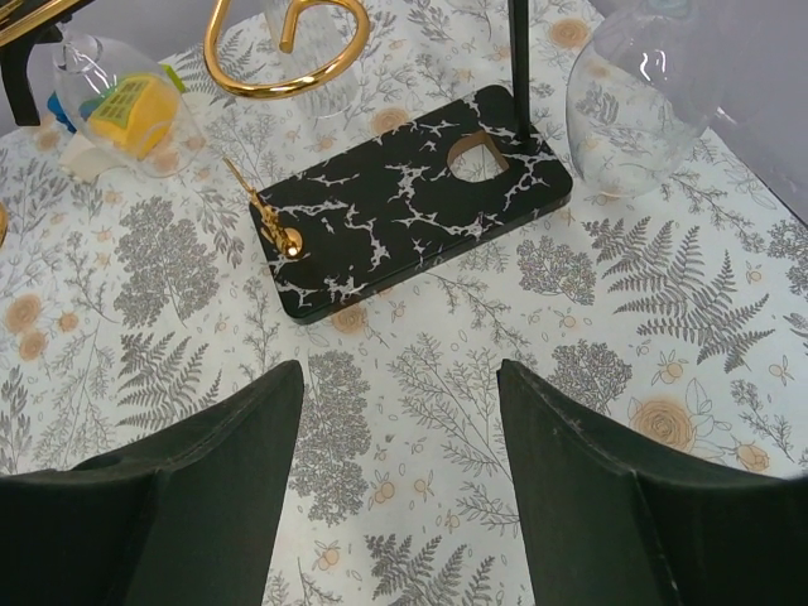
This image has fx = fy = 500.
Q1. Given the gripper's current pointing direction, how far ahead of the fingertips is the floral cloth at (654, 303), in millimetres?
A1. about 167 millimetres

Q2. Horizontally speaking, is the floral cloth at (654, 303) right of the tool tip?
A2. yes

